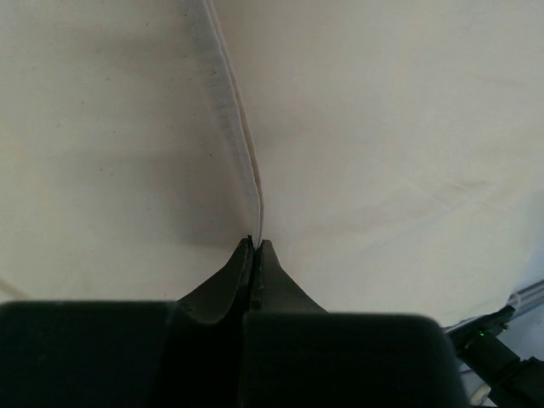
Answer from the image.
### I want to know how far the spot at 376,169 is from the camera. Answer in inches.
9.6 in

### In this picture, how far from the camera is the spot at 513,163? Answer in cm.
32.8 cm

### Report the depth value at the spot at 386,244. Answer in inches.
11.8 in

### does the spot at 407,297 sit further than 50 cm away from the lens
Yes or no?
no

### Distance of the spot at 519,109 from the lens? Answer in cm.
28.6 cm

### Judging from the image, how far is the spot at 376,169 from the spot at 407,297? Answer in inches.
7.7 in

